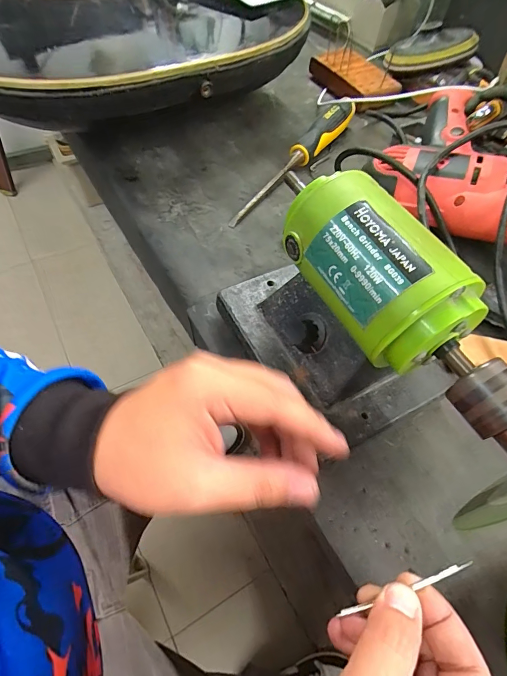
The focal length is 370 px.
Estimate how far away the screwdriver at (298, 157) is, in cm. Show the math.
Edge pixels: (228, 226), (353, 102)
Real size across the view ≈ 19.8 cm
Size in pixels = √((353 − 228)² + (226 − 102)²) = 176 px
Depth = focal length × real size / size in pixels = 370 × 19.8 / 176 = 41.6 cm
